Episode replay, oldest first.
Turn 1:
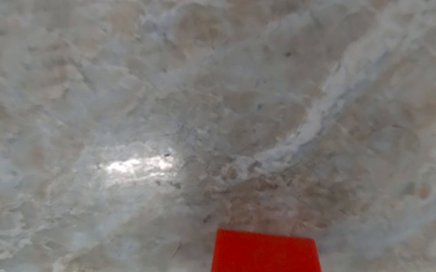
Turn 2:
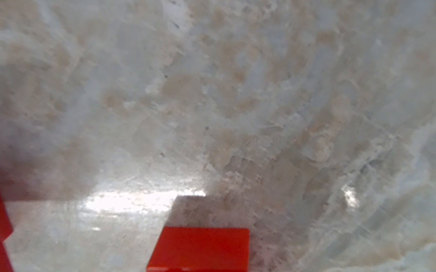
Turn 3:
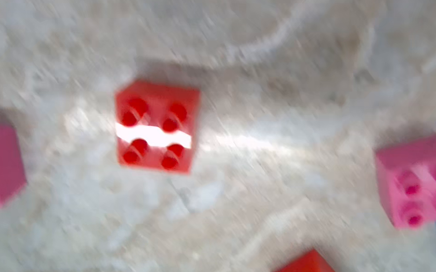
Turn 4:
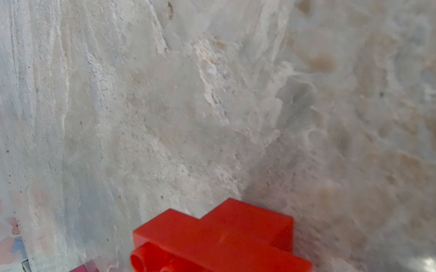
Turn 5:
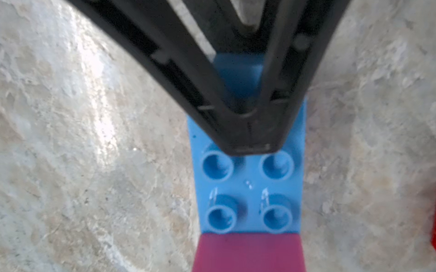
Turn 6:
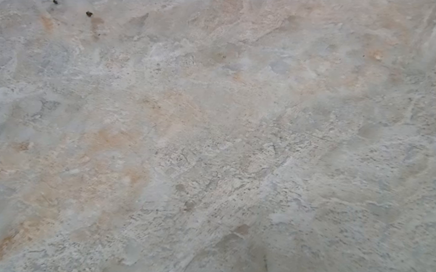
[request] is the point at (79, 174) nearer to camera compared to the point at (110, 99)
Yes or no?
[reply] yes
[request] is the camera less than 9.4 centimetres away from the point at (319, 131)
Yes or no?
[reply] no
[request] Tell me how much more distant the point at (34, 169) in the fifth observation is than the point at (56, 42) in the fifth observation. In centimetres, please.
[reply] The point at (34, 169) in the fifth observation sits 2.3 centimetres further back.
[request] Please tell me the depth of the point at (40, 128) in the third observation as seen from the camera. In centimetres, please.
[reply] About 16.1 centimetres.
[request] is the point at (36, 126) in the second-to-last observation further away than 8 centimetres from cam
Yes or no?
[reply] yes
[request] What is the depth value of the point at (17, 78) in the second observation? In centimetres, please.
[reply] About 10.4 centimetres.
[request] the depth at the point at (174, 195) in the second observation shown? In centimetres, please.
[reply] About 11.1 centimetres.
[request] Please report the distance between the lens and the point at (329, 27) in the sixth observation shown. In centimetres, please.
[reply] It's about 27.0 centimetres away.
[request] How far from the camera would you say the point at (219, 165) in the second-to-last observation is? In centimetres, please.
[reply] Close to 8.7 centimetres.
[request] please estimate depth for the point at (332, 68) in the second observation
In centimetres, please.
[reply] That's 9.0 centimetres.
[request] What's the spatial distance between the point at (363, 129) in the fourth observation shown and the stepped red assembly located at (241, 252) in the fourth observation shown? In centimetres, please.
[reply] Roughly 5.2 centimetres.
